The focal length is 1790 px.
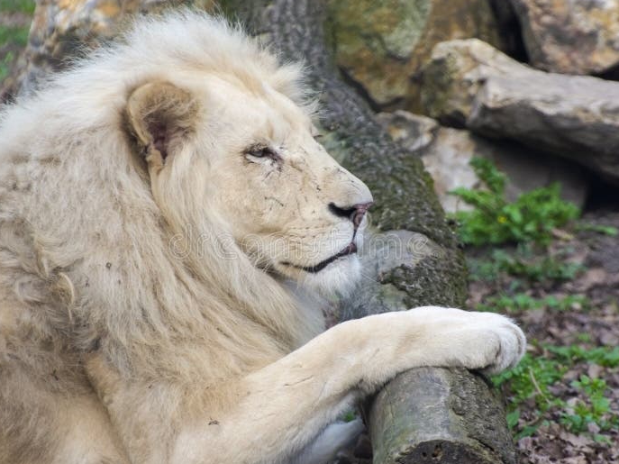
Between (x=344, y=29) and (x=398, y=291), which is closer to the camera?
(x=398, y=291)

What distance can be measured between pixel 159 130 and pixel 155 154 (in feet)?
0.31

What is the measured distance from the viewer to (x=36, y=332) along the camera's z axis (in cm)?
631

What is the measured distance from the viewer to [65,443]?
643 centimetres

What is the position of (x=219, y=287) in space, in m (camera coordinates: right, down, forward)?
(-0.34, 0.21, 6.78)

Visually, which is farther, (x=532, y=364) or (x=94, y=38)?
(x=94, y=38)

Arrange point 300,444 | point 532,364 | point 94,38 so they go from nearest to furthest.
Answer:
1. point 300,444
2. point 532,364
3. point 94,38

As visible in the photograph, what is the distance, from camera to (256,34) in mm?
12594

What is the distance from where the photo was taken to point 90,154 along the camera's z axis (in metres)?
6.54

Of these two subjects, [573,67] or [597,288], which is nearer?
[597,288]

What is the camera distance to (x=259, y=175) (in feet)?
22.0

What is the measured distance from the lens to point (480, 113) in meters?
15.7

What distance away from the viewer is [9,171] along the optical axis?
22.0 ft

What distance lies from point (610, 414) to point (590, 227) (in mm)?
5601

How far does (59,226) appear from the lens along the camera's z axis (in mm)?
6349

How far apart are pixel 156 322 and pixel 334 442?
5.59 feet

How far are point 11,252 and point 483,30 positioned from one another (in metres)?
11.6

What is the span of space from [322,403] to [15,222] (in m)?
1.35

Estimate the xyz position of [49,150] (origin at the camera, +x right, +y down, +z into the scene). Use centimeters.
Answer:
(-96, -30, 663)

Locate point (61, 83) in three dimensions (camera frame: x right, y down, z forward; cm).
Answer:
(-101, -61, 734)

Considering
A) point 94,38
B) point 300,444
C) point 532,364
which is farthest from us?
point 94,38

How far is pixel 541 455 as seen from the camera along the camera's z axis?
8.69 meters

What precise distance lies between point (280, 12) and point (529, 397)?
4.13 m
